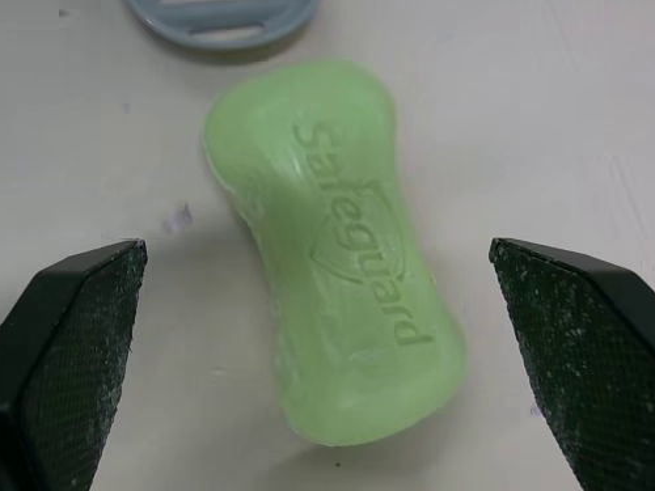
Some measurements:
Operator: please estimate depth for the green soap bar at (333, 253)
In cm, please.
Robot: ~12 cm
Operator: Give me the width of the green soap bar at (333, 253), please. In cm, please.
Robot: ~4 cm
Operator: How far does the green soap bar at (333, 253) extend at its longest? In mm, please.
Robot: ~91 mm
